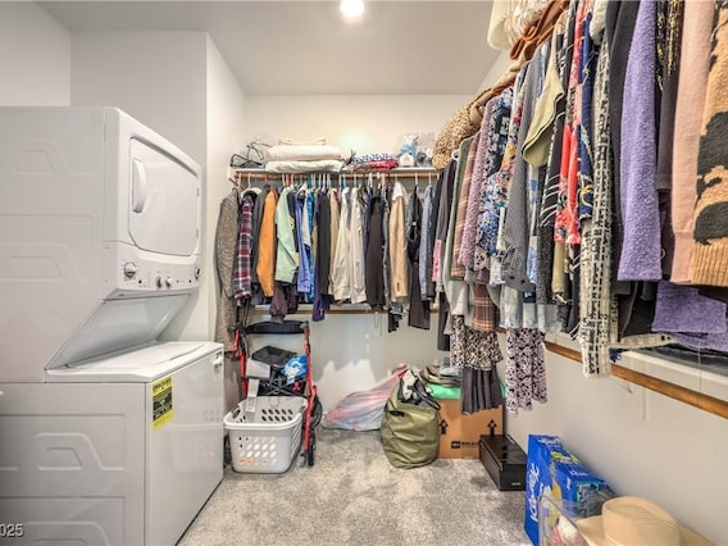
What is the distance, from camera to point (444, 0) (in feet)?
6.09

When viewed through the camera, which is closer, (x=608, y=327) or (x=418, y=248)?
(x=608, y=327)

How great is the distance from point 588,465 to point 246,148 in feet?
9.40

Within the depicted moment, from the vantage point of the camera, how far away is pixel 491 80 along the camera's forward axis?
2.43 meters

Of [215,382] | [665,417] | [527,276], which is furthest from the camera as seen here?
[215,382]

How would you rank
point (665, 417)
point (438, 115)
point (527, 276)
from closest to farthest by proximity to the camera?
point (527, 276), point (665, 417), point (438, 115)

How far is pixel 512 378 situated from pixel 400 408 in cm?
103

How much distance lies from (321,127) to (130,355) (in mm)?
2120

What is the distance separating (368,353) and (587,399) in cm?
158

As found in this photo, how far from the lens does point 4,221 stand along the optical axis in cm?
126

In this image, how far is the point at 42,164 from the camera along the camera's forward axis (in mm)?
1261

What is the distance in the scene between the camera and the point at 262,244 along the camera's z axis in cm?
222

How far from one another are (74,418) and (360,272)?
5.06ft

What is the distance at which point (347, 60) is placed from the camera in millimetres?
2326

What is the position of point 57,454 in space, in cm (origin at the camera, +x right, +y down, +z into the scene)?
(-114, 67, 125)

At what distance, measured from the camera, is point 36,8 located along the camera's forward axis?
5.92ft

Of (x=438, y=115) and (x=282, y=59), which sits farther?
(x=438, y=115)

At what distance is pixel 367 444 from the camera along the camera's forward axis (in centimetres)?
233

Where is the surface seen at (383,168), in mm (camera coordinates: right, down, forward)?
(137, -742, 2397)

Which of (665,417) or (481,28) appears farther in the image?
(481,28)

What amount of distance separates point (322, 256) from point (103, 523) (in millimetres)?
1593

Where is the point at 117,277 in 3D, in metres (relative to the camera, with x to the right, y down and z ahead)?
(-0.93, 0.02, 1.26)

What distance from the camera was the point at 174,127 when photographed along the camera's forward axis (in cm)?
204
